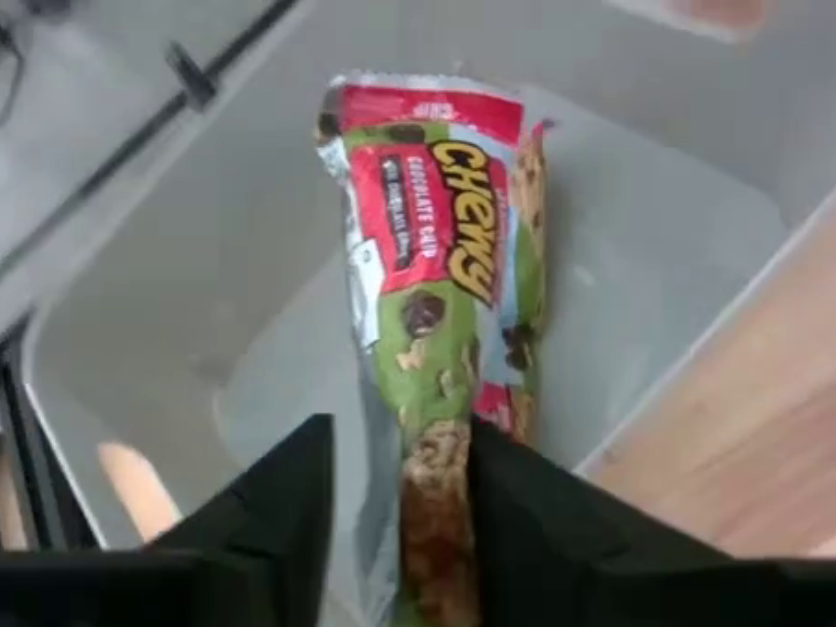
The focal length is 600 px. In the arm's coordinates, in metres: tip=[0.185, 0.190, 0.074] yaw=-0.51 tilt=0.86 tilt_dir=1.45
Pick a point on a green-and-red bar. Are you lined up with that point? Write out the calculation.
Green-and-red bar: at (443, 277)
Where the gripper would land if lowered straight down: (395, 441)
Gap right in the picture ~ 0.015 m
Gap up in the picture ~ 0.023 m
Picture right, in the arm's axes = (cos(yaw), sin(yaw)) = (cos(-0.51), sin(-0.51)) = (0.873, -0.488)
Picture up, in the arm's axes = (-sin(yaw), cos(yaw)) = (0.488, 0.873)
Move = gap right * picture right + gap up * picture up = 0.015 * (0.873, -0.488) + 0.023 * (0.488, 0.873) = (0.024, 0.013) m
Target = tip + move = (0.185, 0.190) + (0.024, 0.013) = (0.209, 0.203) m
Distance to move = sqrt(0.024**2 + 0.013**2) = 0.027 m
Lined up (within 0.02 m)? 0.027 >= 0.02, so no
